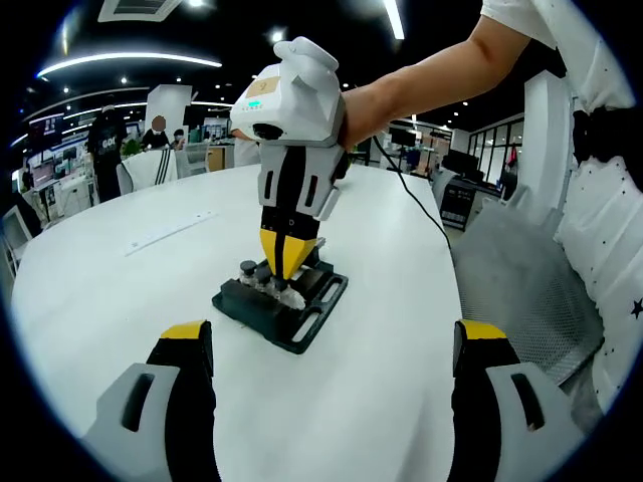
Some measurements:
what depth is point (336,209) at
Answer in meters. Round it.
0.64 meters
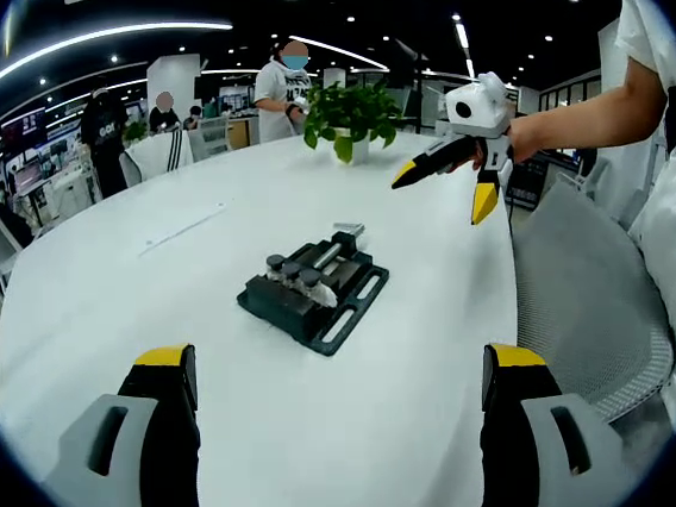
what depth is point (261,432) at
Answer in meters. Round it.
0.16 meters
